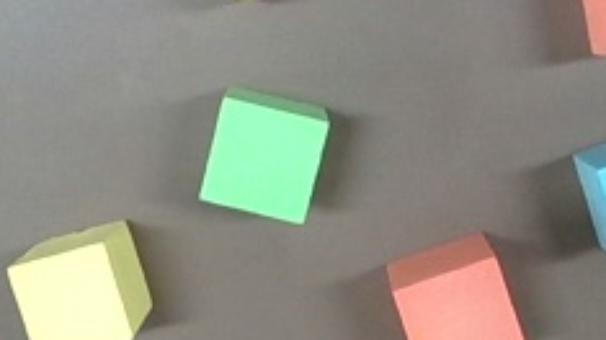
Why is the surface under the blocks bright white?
The surface isn't bright white; it's a dark grey.
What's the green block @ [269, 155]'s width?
Around 62 millimeters
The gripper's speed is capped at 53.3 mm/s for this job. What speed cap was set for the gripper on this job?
53.3 mm/s
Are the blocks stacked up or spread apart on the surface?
Spread apart
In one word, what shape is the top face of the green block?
Square
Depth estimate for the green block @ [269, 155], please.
Around 562 millimeters
